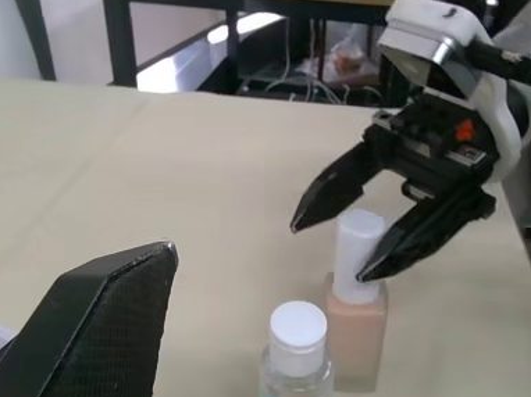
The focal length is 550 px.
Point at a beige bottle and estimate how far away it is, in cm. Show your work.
Pixel: (356, 306)
Opposite edges: (325, 301), (387, 301)
Size in the image = 387 - 325 = 62 px
Actual size ≈ 3.3 cm
Distance from the camera = focal length * actual size / size in the image = 550 * 3.3 / 62 = 29.3 cm
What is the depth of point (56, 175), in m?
0.507
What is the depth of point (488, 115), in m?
0.280
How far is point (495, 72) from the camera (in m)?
0.250
